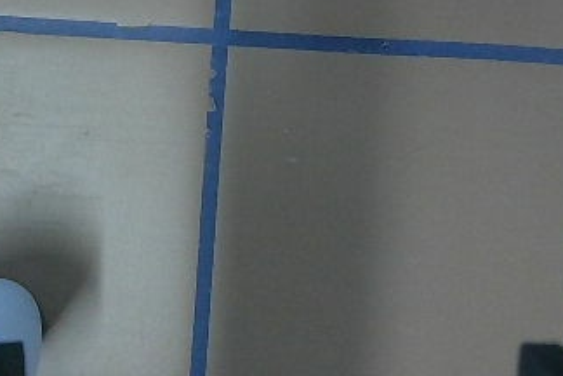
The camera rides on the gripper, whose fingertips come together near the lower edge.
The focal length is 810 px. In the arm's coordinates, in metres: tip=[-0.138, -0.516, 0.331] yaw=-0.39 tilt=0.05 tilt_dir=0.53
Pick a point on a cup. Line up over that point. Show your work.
Cup: at (2, 317)
Going straight down, the gripper lands at: (210, 126)
Offset right in the picture ≈ -0.117 m
Offset up in the picture ≈ -0.092 m
Picture right, in the arm's axes = (cos(yaw), sin(yaw)) = (cos(-0.39), sin(-0.39)) = (0.925, -0.380)
Picture up, in the arm's axes = (-sin(yaw), cos(yaw)) = (0.380, 0.925)
Move = offset right × picture right + offset up × picture up = -0.117 × (0.925, -0.380) + (-0.092) × (0.380, 0.925) = (-0.143, -0.041) m
Goal = tip + move = (-0.138, -0.516) + (-0.143, -0.041) = (-0.281, -0.557) m
Distance to move = √((-0.143)² + (-0.041)²) = 0.149 m
Lined up to begin with (within 0.02 m)? 0.149 ≥ 0.02, so no
